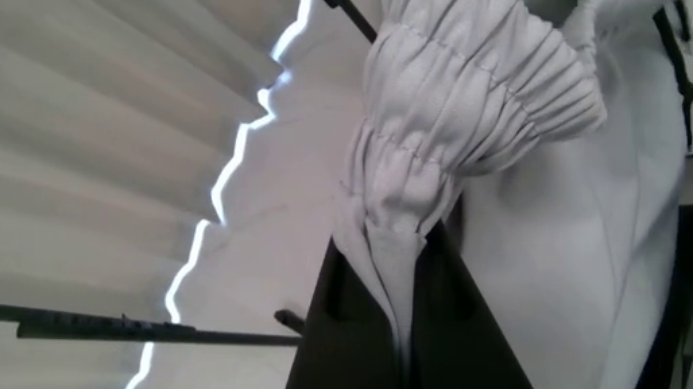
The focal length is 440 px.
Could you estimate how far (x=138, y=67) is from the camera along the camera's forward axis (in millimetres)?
1219

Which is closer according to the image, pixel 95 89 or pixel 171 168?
pixel 95 89

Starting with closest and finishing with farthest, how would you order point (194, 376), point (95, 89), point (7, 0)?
1. point (7, 0)
2. point (95, 89)
3. point (194, 376)

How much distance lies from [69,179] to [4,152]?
162 millimetres

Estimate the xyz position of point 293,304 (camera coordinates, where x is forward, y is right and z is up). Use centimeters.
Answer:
(124.3, -15.2, -31.7)

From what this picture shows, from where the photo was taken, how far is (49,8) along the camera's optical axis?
3.345 ft

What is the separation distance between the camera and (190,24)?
1.301 metres

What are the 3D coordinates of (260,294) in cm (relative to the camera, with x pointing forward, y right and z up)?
(131.6, -25.9, -30.3)

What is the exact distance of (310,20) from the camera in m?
1.591

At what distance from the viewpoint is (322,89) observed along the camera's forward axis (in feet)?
4.768

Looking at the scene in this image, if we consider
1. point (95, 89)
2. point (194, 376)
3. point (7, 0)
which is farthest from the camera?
point (194, 376)

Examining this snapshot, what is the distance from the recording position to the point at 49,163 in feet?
3.645

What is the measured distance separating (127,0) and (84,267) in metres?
0.763

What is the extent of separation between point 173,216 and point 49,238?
1.198 ft

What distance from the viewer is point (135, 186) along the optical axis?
131.0 cm

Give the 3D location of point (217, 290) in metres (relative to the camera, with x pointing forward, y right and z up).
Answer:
(1.410, -0.419, -0.312)

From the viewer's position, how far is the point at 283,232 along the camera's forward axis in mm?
1345

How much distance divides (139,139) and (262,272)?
0.542 m

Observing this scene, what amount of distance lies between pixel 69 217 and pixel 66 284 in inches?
7.96

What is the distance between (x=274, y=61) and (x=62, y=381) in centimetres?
123.1

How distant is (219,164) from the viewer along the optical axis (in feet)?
5.011

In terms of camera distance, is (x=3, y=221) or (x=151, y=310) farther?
(x=151, y=310)
